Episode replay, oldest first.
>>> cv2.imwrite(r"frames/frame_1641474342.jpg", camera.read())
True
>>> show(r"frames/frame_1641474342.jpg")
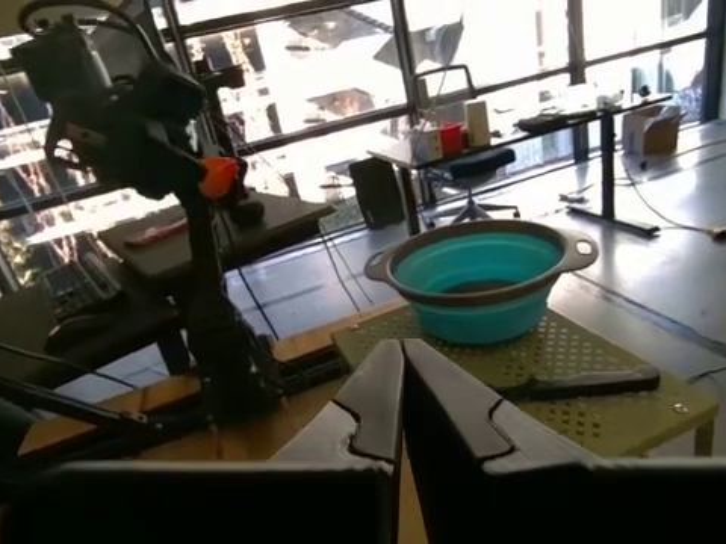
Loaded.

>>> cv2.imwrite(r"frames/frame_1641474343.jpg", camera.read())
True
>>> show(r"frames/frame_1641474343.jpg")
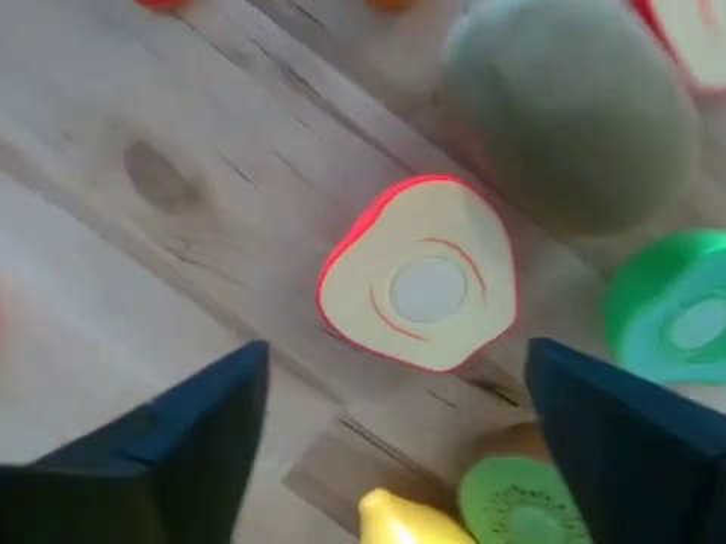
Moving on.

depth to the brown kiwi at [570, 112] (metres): 0.1
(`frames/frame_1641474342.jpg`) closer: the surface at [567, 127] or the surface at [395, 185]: surface at [567, 127]
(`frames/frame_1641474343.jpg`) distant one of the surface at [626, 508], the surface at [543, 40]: surface at [543, 40]
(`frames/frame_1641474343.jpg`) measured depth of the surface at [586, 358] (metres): 0.1
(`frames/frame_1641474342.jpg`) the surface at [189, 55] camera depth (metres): 3.4
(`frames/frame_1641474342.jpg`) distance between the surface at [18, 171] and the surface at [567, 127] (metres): 3.5
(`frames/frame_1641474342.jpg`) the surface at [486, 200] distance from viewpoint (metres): 3.9
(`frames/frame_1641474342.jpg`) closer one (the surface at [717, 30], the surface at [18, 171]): surface at [18, 171]
